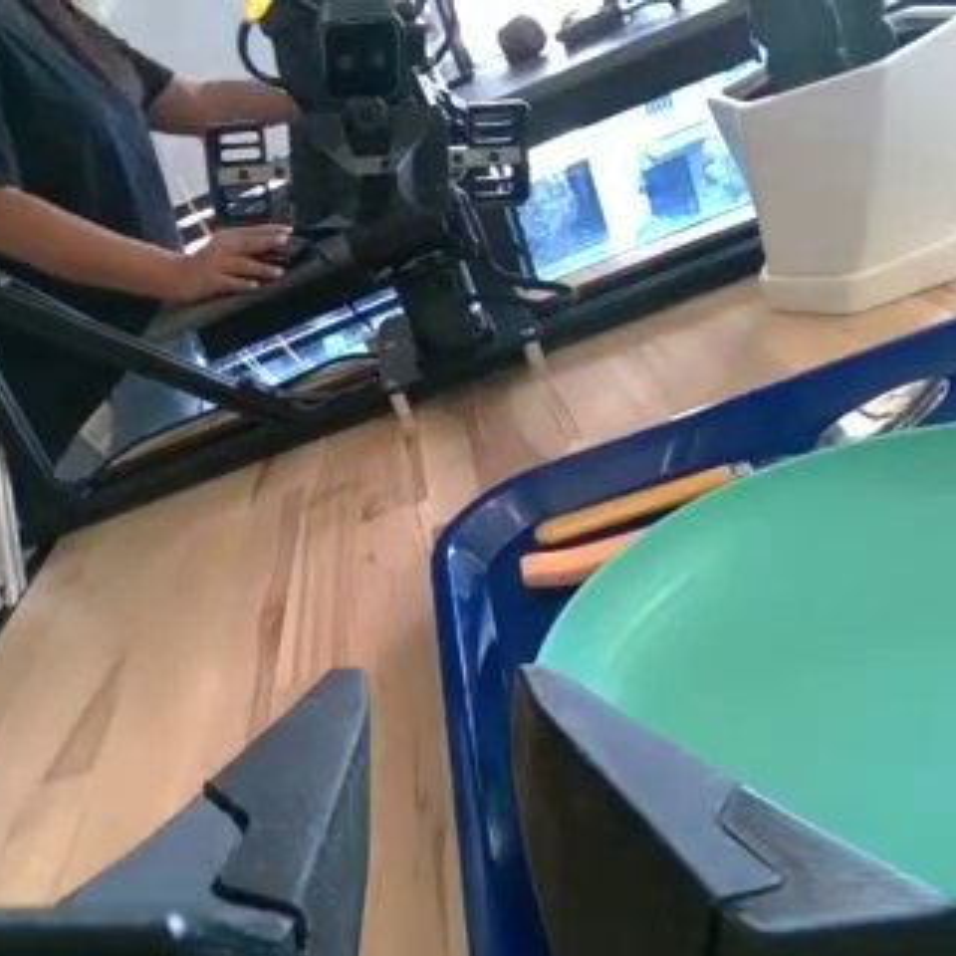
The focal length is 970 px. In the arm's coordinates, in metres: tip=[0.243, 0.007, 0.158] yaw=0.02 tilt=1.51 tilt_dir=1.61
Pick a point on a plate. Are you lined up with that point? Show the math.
Plate: at (954, 628)
Spot straight below the gripper: below the image
Offset right in the image ≈ 0.146 m
Offset up in the image ≈ 0.200 m
Image right, in the arm's axes = (cos(yaw), sin(yaw)) = (cos(0.02), sin(0.02)) = (1.000, 0.020)
Image up, in the arm's axes = (-sin(yaw), cos(yaw)) = (-0.020, 1.000)
Move = offset right · image right + offset up · image up = 0.146 · (1.000, 0.020) + 0.200 · (-0.020, 1.000) = (0.142, 0.203) m
Target = tip + move = (0.243, 0.007) + (0.142, 0.203) = (0.385, 0.210) m
Distance to move = √(0.142² + 0.203²) = 0.248 m
Lined up (within 0.02 m)? 0.248 ≥ 0.02, so no
